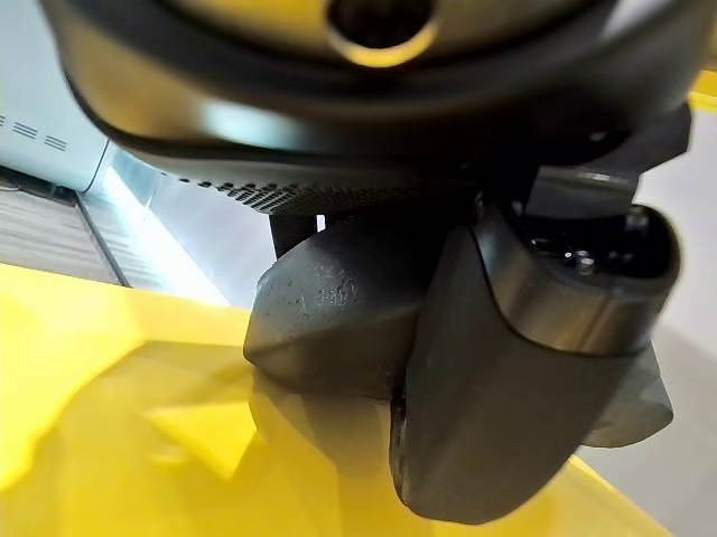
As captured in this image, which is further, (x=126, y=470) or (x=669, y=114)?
(x=126, y=470)

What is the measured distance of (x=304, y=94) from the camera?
0.046m

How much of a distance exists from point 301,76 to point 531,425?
68 mm

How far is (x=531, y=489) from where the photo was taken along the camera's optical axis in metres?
0.072

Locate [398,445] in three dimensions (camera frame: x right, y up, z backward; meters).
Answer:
(0.007, -0.042, -0.088)

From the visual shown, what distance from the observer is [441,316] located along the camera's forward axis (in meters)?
0.066

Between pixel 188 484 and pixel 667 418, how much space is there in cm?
12.6

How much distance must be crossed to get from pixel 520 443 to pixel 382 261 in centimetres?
4.7

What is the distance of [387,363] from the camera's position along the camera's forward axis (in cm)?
8.9

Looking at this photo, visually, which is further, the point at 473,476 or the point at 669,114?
the point at 473,476

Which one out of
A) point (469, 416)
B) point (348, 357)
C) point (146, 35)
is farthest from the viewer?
point (348, 357)

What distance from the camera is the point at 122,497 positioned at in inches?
2.88

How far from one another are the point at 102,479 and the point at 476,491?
8.3 cm

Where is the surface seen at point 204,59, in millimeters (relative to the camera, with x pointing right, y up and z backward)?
(-21, 29, -43)

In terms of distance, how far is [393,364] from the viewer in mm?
89

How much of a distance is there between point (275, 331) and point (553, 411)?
76mm

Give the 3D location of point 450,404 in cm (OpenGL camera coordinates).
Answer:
(1.5, -2.4, -6.7)

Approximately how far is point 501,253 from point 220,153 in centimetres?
4.7

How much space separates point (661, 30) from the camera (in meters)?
0.040

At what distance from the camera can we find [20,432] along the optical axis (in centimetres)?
7.3

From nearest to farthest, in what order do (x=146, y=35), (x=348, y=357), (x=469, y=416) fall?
(x=146, y=35)
(x=469, y=416)
(x=348, y=357)

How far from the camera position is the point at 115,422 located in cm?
8.7

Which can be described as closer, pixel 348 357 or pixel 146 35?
pixel 146 35
